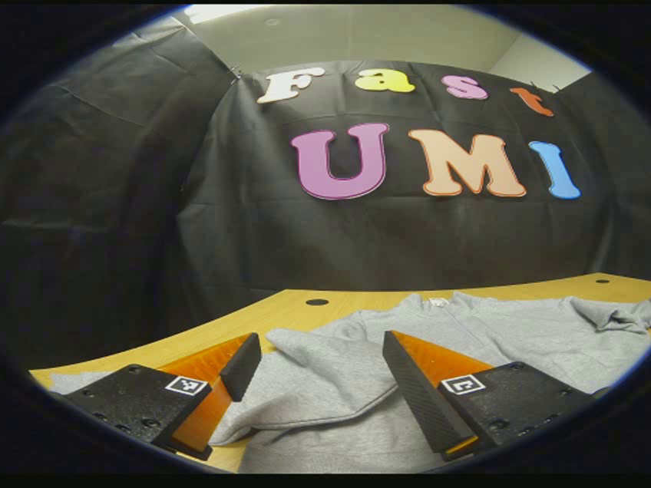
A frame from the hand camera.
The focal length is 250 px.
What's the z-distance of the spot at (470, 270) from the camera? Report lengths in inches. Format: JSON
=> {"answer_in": 25.4}
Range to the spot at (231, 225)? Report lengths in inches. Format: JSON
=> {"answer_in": 29.2}
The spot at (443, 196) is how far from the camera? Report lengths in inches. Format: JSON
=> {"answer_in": 25.9}
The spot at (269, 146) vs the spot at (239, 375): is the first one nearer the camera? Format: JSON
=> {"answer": false}
